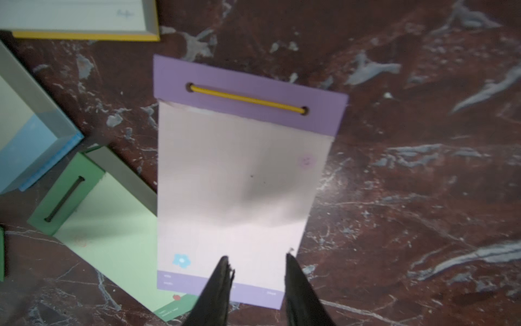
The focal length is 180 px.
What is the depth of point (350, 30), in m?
0.090
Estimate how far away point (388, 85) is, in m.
0.097
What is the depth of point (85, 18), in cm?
8.9
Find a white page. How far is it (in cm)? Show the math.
Position in the image: (239, 172)
Endpoints: (158, 193), (305, 224)
Size in pixels = √((305 - 158)² + (224 - 193)²) = 150 px
Actual size ≈ 9.2 cm
Depth = focal length · actual size / size in pixels = 180 · 9.2 / 150 = 11.0 cm
